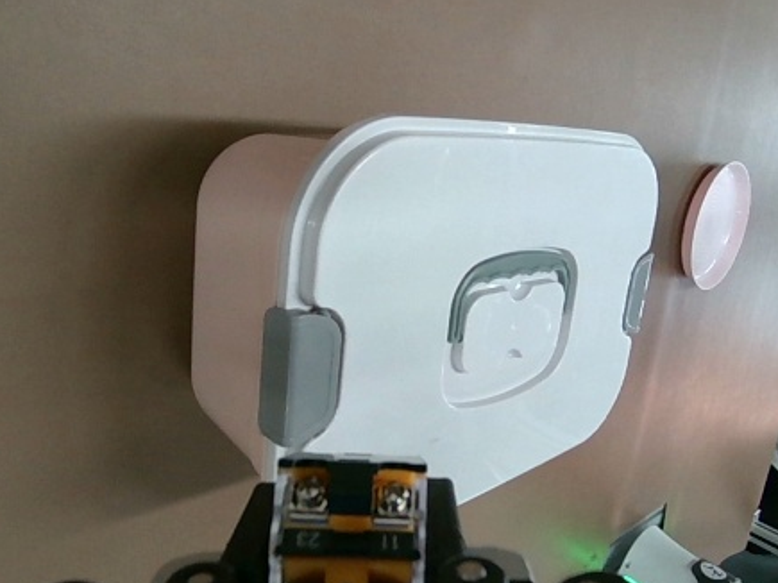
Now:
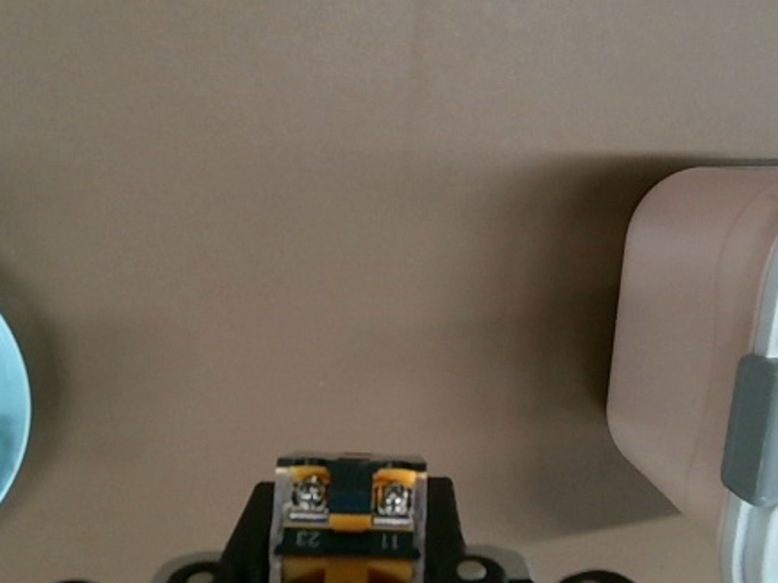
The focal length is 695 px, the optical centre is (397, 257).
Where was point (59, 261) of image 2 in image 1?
out of view
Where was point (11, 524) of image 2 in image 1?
out of view
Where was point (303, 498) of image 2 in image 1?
moved
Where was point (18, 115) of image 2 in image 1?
out of view
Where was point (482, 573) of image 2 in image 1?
on the gripper
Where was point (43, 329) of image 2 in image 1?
out of view
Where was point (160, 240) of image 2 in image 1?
out of view
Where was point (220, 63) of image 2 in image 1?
out of view
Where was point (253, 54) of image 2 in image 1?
out of view
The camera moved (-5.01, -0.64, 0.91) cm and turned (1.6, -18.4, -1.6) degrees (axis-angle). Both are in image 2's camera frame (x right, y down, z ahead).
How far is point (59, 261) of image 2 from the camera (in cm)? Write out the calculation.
In image 1: out of view, so can't triangulate
Estimated depth ≈ 32.9 cm
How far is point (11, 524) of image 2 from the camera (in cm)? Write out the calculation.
In image 1: out of view, so can't triangulate
Estimated depth ≈ 34.7 cm
